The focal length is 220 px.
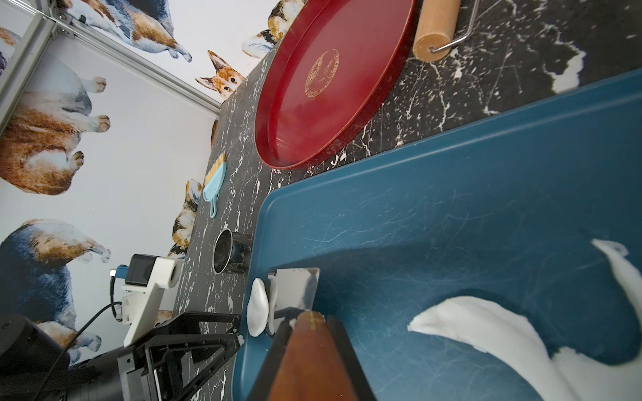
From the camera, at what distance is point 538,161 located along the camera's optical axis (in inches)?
5.26

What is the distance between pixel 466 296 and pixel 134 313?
31.4cm

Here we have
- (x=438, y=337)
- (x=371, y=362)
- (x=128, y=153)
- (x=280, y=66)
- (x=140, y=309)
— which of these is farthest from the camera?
(x=128, y=153)

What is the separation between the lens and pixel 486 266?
0.454 ft

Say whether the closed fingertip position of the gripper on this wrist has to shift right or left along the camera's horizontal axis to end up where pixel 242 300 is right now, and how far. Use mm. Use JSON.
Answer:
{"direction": "left", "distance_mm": 108}

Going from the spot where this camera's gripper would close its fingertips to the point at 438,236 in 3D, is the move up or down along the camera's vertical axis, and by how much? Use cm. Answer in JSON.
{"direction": "up", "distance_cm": 2.8}

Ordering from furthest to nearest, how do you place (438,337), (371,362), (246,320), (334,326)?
(246,320) > (371,362) > (438,337) > (334,326)

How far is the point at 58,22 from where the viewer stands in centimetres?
54.1

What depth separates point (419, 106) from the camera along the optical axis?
20.7cm

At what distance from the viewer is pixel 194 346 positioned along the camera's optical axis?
241mm

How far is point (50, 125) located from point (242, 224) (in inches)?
21.45

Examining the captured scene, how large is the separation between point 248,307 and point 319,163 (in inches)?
8.39

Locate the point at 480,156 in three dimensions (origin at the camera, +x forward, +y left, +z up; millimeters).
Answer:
(157, -118, 30)

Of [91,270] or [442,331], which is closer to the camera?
[442,331]

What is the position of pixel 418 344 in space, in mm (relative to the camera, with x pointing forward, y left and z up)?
(153, -73, -90)

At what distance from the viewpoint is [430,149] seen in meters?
0.18

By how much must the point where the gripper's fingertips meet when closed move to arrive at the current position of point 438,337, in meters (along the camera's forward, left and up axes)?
(0.051, -0.082, -0.031)

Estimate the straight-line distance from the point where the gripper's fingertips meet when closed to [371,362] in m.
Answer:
0.11

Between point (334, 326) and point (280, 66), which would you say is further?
point (280, 66)

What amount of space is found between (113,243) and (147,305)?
0.48 meters

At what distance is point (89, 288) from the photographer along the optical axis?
21.46 inches

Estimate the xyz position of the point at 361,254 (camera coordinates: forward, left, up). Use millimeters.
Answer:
(206, -46, -44)

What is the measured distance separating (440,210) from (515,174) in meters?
0.05

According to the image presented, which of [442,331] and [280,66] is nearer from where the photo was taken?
[442,331]

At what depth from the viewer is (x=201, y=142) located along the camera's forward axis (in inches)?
30.33

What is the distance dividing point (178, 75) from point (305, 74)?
1.773ft

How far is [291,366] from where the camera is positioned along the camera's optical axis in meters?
0.06
